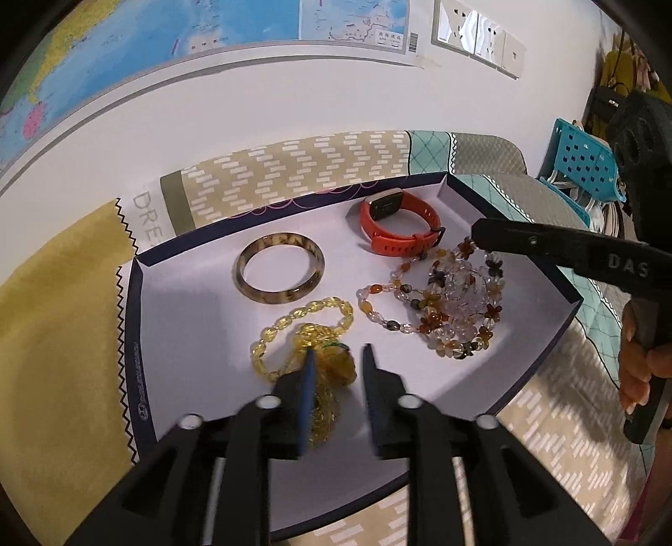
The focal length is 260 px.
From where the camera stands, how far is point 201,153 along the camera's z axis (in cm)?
20.5

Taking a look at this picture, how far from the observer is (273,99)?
0.657ft

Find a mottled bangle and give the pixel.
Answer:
[243, 269]

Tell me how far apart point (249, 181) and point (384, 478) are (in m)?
0.27

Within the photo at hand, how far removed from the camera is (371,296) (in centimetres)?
16.7

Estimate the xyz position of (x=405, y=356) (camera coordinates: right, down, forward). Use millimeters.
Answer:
(40, 38, 142)

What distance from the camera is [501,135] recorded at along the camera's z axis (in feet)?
1.24

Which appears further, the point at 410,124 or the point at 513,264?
the point at 410,124

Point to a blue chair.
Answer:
(584, 164)

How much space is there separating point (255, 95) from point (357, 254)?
188mm

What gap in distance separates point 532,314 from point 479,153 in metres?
0.33

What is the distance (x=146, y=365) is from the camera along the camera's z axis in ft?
0.38

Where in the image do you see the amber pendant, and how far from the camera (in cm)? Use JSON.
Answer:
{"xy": [336, 370], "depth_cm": 12.7}

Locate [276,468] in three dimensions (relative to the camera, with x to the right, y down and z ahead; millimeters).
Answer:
(-29, 87, 101)

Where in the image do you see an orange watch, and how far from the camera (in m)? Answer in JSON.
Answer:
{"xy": [395, 246], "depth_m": 0.181}

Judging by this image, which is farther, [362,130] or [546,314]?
[362,130]

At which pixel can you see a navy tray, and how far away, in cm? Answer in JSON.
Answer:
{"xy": [134, 336], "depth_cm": 11.6}

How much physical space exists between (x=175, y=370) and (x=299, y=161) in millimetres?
223

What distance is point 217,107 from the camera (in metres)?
0.18

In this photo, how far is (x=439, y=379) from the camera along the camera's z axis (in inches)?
5.26

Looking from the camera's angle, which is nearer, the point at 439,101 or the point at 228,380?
the point at 228,380

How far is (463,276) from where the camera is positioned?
0.16 metres

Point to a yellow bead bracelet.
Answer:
(303, 313)
